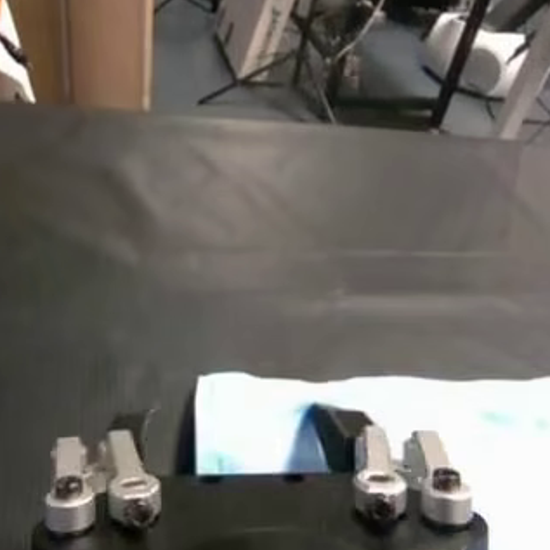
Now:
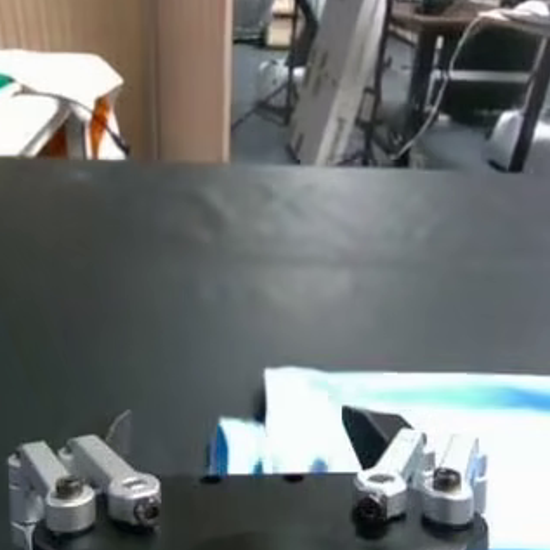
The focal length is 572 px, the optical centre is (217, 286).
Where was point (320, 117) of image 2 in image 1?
[252, 6]
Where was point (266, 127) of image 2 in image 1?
[191, 12]
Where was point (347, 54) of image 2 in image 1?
out of view
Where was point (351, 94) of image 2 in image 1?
out of view
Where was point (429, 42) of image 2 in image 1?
out of view
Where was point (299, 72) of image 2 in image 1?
out of view
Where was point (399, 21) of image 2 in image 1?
out of view
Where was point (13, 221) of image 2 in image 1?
out of view
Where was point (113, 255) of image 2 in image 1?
out of view
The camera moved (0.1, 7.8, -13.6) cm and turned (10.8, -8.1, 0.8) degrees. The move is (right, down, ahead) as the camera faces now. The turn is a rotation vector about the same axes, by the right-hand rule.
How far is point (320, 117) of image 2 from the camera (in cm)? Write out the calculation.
Match in image 1: (252, 6)
Lens distortion: small
With the camera's turn undone = (252, 6) rotated by (-10.8, 8.1, -0.8) degrees = (326, 125)
Parallax in y = 125 - 117 = 8 px, too small to triangulate
Depth by eye: about 263.5 cm
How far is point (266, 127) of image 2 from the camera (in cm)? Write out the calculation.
Match in image 1: (191, 12)
Lens distortion: small
With the camera's turn undone = (191, 12) rotated by (-10.8, 8.1, -0.8) degrees = (268, 134)
Parallax in y = 134 - 127 = 7 px, too small to triangulate
Depth by eye: about 347.8 cm
